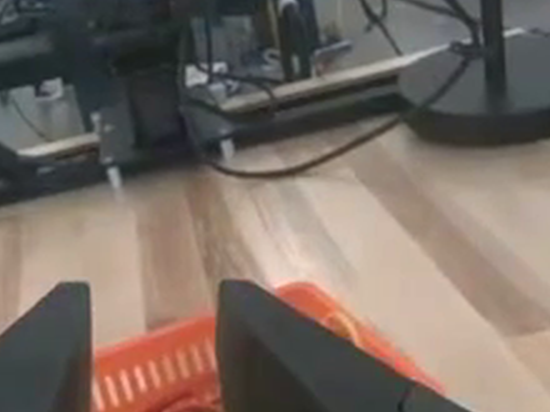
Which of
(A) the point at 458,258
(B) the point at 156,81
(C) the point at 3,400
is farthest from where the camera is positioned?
(B) the point at 156,81

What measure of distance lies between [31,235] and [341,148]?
27.1 cm

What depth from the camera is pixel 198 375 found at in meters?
0.38

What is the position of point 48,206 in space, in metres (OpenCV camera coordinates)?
(-0.205, 0.001, 0.719)

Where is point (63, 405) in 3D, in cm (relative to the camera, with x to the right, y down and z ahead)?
(-1.9, 1.8, 7.1)

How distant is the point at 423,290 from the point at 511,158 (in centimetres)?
19.2

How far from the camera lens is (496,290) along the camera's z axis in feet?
1.57

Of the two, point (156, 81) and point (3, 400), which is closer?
point (3, 400)

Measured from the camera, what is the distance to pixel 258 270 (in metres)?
0.54

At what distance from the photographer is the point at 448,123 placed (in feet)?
2.22

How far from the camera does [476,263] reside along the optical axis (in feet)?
1.67

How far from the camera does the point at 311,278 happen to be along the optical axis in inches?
20.59

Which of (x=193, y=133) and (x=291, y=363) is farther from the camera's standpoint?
(x=193, y=133)

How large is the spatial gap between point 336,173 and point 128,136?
20.4 centimetres

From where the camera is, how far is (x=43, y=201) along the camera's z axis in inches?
28.96

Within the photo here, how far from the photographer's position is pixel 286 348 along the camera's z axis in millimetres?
87

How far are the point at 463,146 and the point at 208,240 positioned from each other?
22.0cm

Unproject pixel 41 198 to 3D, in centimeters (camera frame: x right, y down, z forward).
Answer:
(-22.0, -0.7, 74.4)

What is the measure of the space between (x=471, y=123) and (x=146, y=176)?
0.915 feet

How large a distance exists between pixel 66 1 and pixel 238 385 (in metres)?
0.50

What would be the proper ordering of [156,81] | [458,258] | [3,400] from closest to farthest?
[3,400] < [458,258] < [156,81]

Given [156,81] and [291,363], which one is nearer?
[291,363]

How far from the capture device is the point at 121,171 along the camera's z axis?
74.8cm
